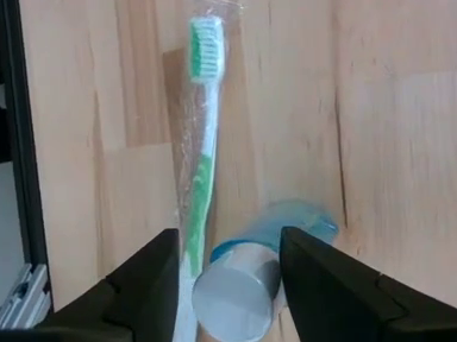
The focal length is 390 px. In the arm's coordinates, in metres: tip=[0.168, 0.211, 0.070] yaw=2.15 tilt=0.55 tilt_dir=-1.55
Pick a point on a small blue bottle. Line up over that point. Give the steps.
Small blue bottle: at (246, 283)
Going straight down, the gripper lands at: (237, 249)
Offset right in the image ~ 0.006 m
Offset up in the image ~ -0.006 m
Image right, in the arm's axes = (cos(yaw), sin(yaw)) = (cos(2.15), sin(2.15)) = (-0.547, 0.837)
Image up, in the arm's axes = (-sin(yaw), cos(yaw)) = (-0.837, -0.547)
Move = offset right * image right + offset up * image up = 0.006 * (-0.547, 0.837) + (-0.006) * (-0.837, -0.547) = (0.002, 0.008) m
New position = tip + move = (0.168, 0.211) + (0.002, 0.008) = (0.170, 0.219) m
Distance to move = sqrt(0.002**2 + 0.008**2) = 0.008 m
Lined up before moving (within 0.02 m)? 0.008 < 0.02, so yes
